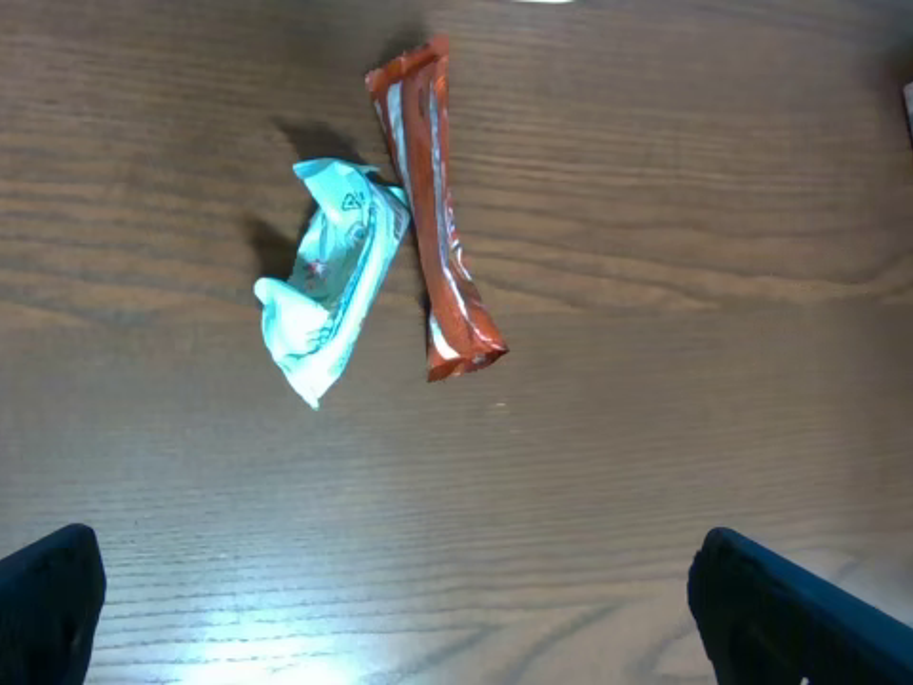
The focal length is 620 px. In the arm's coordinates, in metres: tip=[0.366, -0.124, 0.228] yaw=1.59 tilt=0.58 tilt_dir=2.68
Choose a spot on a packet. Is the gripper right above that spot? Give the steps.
Packet: at (407, 84)
Going straight down, the gripper lands at: (257, 429)
Error right in the image ≈ 0.068 m
Error up in the image ≈ 0.178 m
Image right, in the arm's axes = (cos(yaw), sin(yaw)) = (cos(1.59), sin(1.59)) = (-0.019, 1.000)
Image up, in the arm's axes = (-sin(yaw), cos(yaw)) = (-1.000, -0.019)
Move = error right × image right + error up × image up = 0.068 × (-0.019, 1.000) + 0.178 × (-1.000, -0.019) = (-0.179, 0.065) m
Target = tip + move = (0.366, -0.124) + (-0.179, 0.065) = (0.187, -0.059) m
Length of the move = √((-0.179)² + 0.065²) = 0.190 m
Lined up (within 0.02 m)? 0.190 ≥ 0.02, so no
